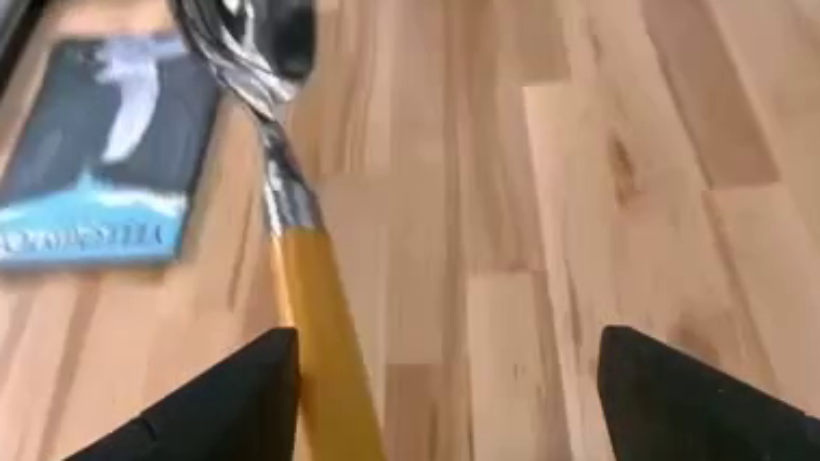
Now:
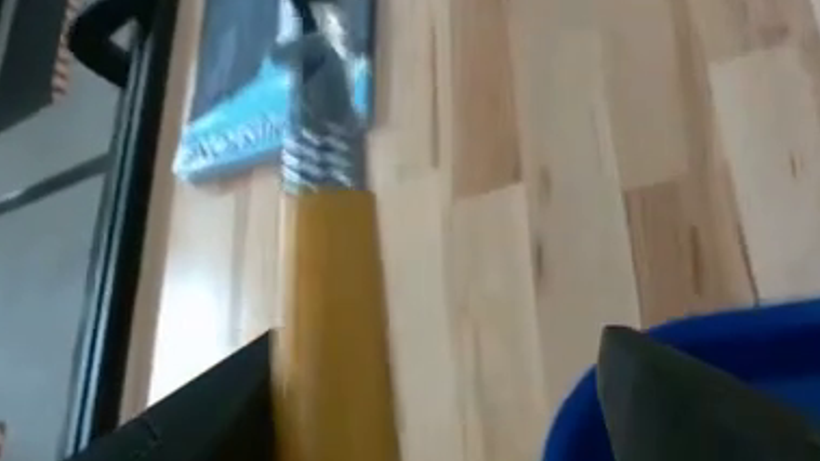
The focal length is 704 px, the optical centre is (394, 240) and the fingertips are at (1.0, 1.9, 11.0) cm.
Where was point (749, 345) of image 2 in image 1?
out of view
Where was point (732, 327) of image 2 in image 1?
out of view
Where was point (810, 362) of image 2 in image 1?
out of view
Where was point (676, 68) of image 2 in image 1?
[443, 272]
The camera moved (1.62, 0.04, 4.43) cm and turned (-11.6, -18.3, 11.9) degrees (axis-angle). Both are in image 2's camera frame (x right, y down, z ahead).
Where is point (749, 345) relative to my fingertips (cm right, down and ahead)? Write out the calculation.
Same point in image 1: out of view, so can't triangulate
Estimated depth ~ 24.5 cm
Right of the camera ~ 12.5 cm
Down from the camera ~ 3.7 cm
From the fingertips = (right, down, depth) - fingertips = (12.5, 3.7, 24.5) - (1.0, 1.9, 11.0) = (11.5, 1.8, 13.5) cm
Between the fingers? no
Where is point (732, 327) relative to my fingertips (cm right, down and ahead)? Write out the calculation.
Same point in image 1: out of view, so can't triangulate
Estimated depth ~ 24.6 cm
Right of the camera = (x - centre x) * depth / focal length = (732 - 394) * 24.6 / 704 = 11.8 cm
Down from the camera = (y - centre y) * depth / focal length = (327 - 240) * 24.6 / 704 = 3.0 cm
From the fingertips = (right, down, depth) - fingertips = (11.8, 3.0, 24.6) - (1.0, 1.9, 11.0) = (10.8, 1.1, 13.6) cm
Between the fingers? no
